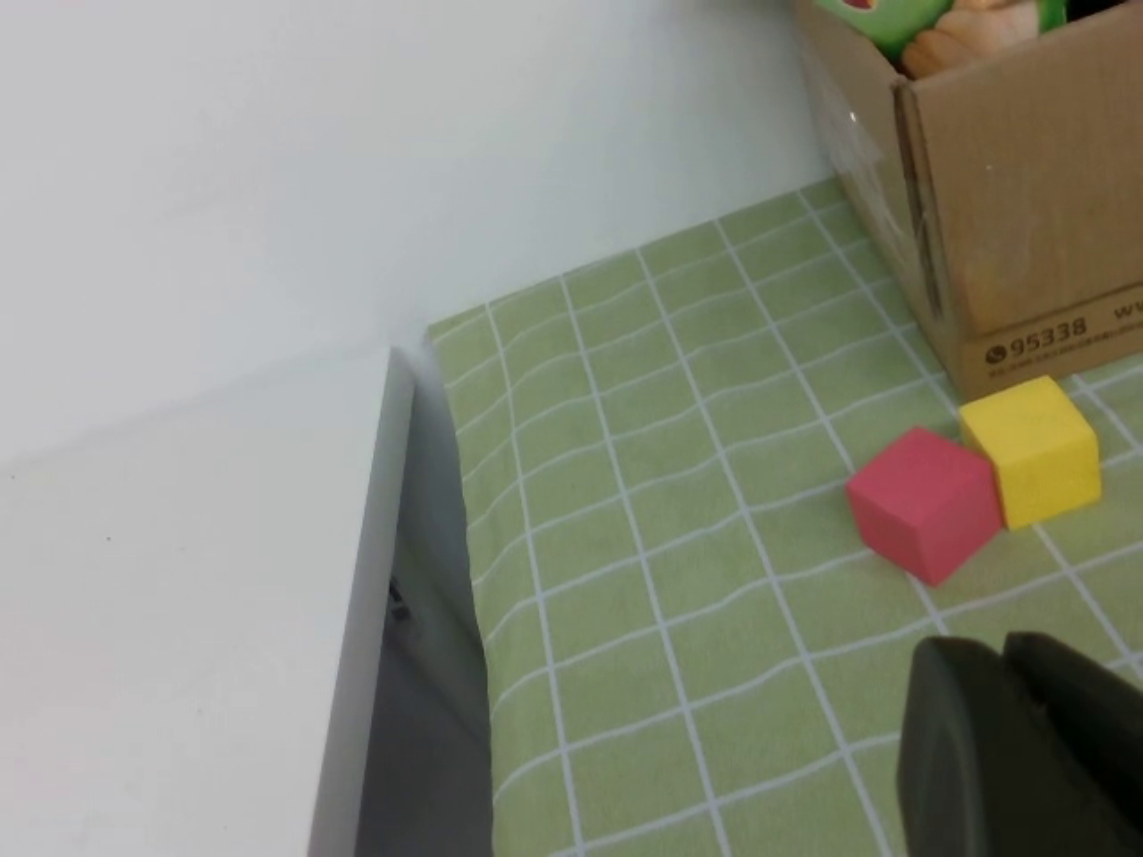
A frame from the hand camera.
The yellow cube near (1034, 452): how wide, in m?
roughly 0.038 meters

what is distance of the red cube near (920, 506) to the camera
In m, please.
Estimated at 0.412 meters.

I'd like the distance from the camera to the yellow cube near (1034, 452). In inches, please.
16.2 inches, roughly.

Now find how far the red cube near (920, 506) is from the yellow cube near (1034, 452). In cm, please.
roughly 4.7 centimeters

